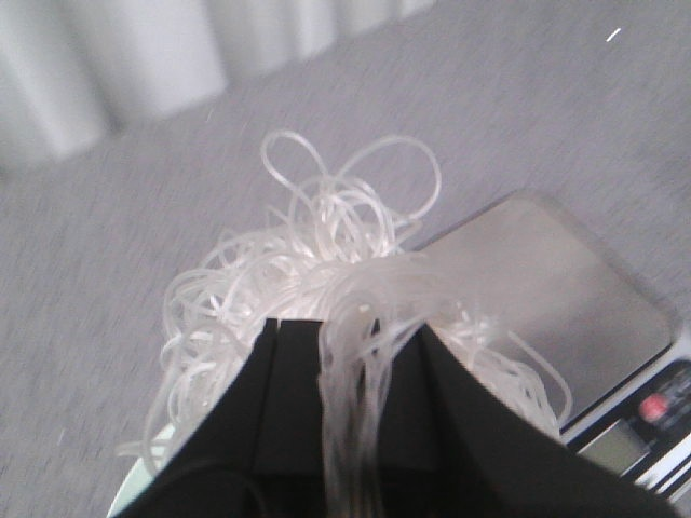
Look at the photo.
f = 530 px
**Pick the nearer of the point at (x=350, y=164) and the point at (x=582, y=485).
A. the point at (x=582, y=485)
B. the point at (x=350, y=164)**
A

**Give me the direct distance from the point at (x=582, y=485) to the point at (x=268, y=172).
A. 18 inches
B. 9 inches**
A

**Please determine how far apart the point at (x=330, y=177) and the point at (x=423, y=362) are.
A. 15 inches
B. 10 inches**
A

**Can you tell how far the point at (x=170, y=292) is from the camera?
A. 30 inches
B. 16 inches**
B

